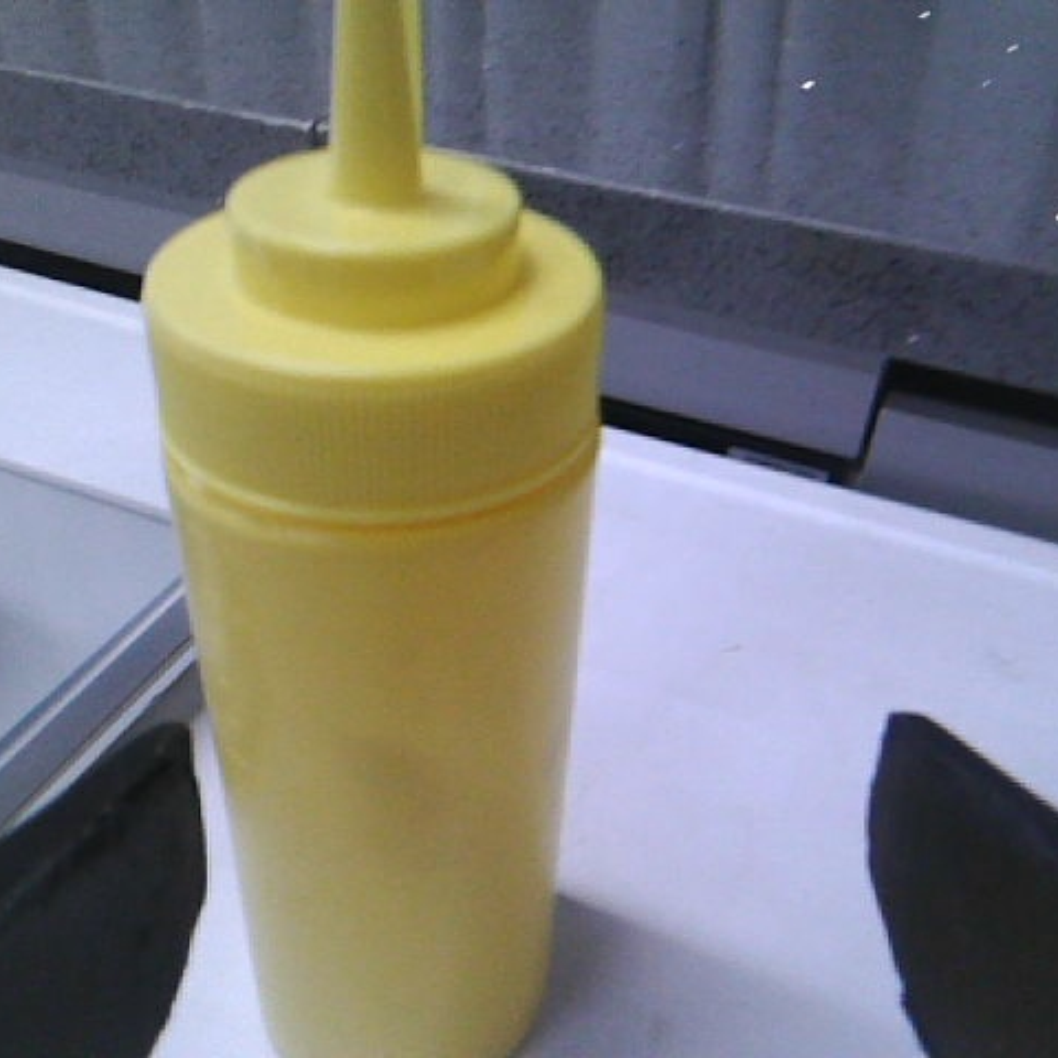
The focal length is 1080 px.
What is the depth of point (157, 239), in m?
0.481
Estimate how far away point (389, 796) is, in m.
0.166
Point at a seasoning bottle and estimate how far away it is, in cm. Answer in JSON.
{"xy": [378, 331], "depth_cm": 13.2}
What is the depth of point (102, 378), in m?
0.445
